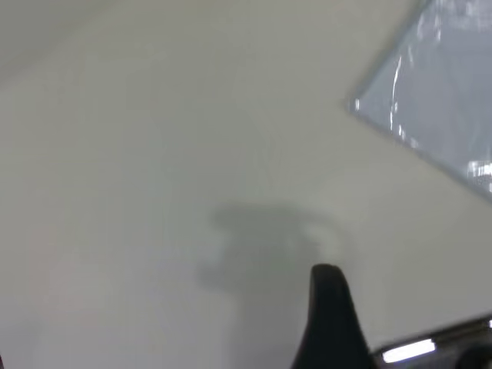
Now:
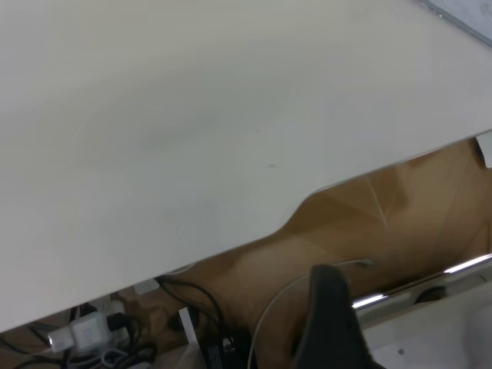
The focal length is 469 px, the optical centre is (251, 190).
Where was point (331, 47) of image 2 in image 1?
[395, 231]
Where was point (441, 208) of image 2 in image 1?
out of view
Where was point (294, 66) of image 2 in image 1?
[363, 247]
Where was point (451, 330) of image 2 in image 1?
out of view
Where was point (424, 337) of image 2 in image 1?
out of view
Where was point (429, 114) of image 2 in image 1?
[477, 289]
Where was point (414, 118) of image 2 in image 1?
[464, 293]
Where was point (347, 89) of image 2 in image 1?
[407, 267]
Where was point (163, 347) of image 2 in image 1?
out of view
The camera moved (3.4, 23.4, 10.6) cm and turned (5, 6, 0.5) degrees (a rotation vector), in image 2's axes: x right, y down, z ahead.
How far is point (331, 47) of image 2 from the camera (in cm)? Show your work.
In image 1: (395, 231)
Lens distortion: small
With the camera's turn undone = (395, 231) rotated by (-5, -6, -0.5) degrees = (345, 270)
Parallax in y = 270 - 47 = 223 px
Pixels from centre = 270 - 190 = 80 px
Depth = (focal length * move down - pixels from centre * move ahead) / parallax = (469 * 23.4 - 80 * 10.6) / 223 = (10974.6 - 848) / 223 = 10126.6 / 223 = 45.4 cm
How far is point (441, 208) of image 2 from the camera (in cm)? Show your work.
In image 1: out of view, so can't triangulate
Depth ~ 126.4 cm
